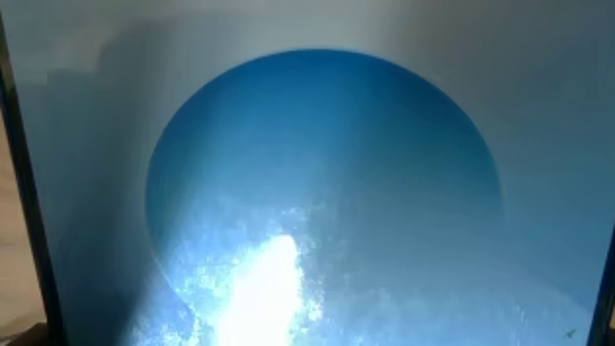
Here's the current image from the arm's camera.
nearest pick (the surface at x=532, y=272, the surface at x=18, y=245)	The surface at x=532, y=272.
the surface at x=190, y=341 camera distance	0.089 metres.
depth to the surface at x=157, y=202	0.079 metres.
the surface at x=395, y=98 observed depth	0.071 metres.
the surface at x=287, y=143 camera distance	0.074 metres.
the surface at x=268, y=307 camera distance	0.085 metres.
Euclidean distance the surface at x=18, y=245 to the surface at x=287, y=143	0.297 metres.
